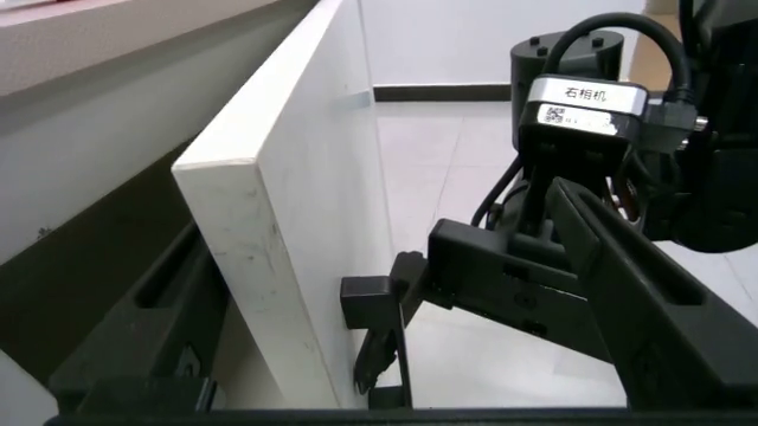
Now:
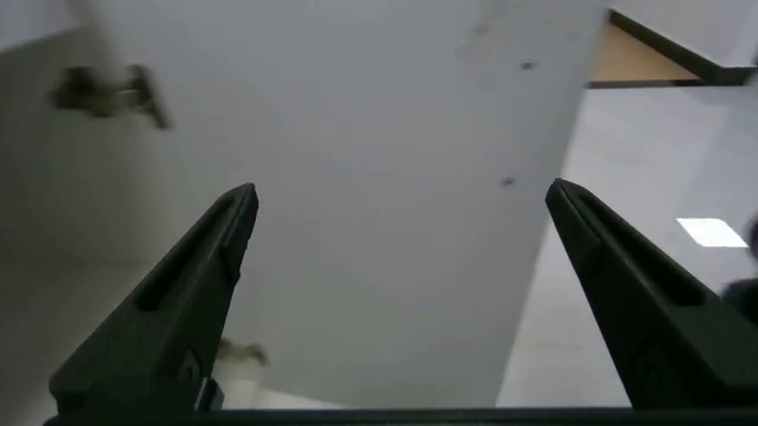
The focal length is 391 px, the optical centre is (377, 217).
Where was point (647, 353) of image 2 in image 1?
on the gripper
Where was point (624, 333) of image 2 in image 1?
on the gripper
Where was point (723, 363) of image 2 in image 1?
on the gripper
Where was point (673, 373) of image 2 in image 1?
on the gripper
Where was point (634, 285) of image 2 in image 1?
on the gripper
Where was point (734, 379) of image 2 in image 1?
on the gripper
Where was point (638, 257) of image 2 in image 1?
on the gripper
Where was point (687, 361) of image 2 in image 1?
on the gripper
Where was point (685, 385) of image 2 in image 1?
on the gripper
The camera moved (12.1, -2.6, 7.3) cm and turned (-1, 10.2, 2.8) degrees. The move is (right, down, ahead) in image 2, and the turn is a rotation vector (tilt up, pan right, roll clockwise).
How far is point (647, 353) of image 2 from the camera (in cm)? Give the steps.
Match in image 1: it moves with the camera, so can't triangulate
Estimated depth ≈ 8.1 cm
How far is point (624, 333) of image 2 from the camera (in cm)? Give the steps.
Match in image 1: it moves with the camera, so can't triangulate
Estimated depth ≈ 8.9 cm
